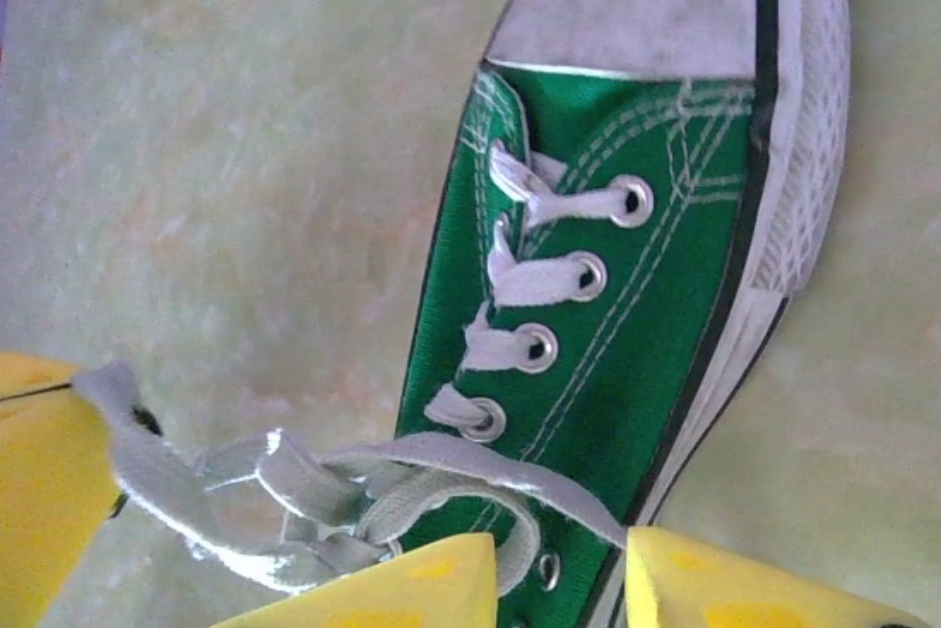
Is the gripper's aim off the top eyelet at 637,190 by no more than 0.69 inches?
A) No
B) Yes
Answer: A
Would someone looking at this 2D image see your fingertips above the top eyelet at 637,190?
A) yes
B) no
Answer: B
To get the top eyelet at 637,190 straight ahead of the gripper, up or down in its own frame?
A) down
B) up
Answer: B
